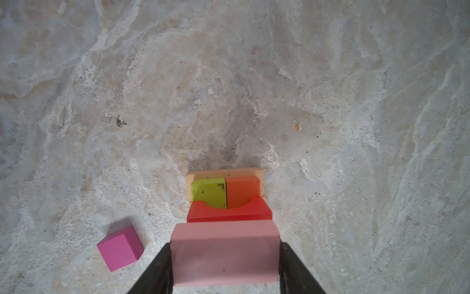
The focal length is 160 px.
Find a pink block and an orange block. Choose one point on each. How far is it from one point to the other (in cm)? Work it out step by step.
Pink block: at (121, 248), depth ~ 16.0 cm
Orange block: at (242, 186), depth ~ 14.3 cm
Difference across the image ~ 12.9 cm
Depth difference = 16.0 - 14.3 = 1.7 cm
Total distance = sqrt(difference across the image**2 + depth difference**2) = sqrt(12.9**2 + 1.7**2) = 13.0 cm
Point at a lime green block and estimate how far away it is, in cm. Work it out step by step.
Pixel: (208, 190)
Opposite edges: (192, 194), (226, 193)
Size in the image = sqrt((226 - 192)**2 + (194 - 193)**2) = 34 px
True size ~ 2.9 cm
Depth = focal length * true size / size in the image = 160 * 2.9 / 34 = 13.6 cm
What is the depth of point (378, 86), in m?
0.169
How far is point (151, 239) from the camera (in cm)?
17.6
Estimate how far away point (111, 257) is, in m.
0.161
